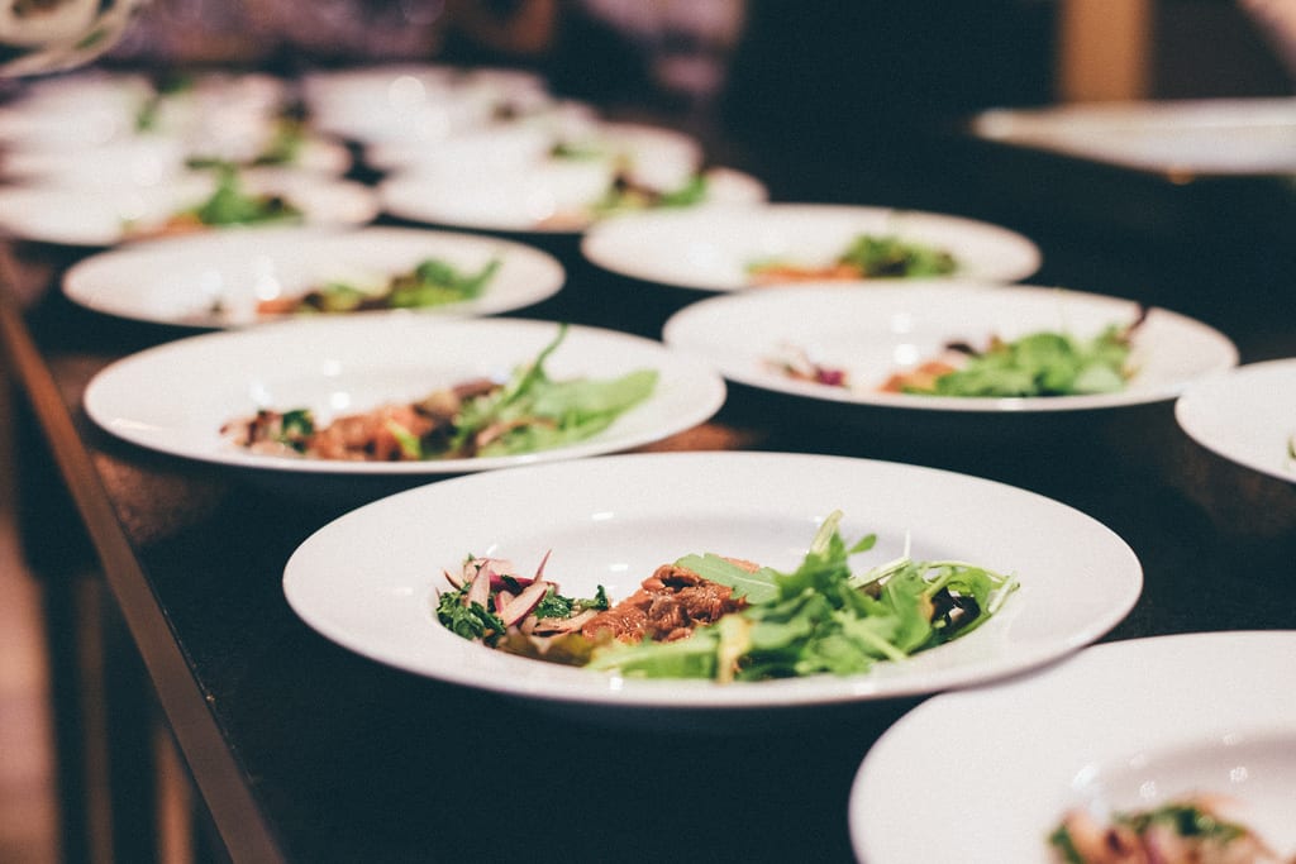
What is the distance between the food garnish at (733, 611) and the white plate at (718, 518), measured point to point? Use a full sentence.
As the crow flies, the food garnish at (733, 611) to the white plate at (718, 518) is 84 mm.
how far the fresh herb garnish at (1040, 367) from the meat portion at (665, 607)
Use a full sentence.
distance from the fresh herb garnish at (1040, 367) to the meat portion at (665, 607) is roughly 276 mm
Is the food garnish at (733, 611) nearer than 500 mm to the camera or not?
No
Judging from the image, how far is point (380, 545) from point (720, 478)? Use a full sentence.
distance from point (380, 545) to point (720, 478) is roughly 143 mm
